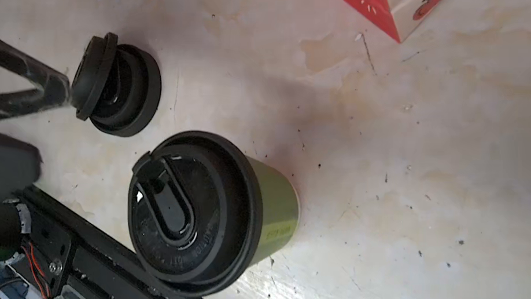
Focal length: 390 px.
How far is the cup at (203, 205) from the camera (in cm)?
20.8
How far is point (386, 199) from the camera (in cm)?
27.8
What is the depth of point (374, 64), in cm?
29.5
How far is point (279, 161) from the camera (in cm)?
32.2
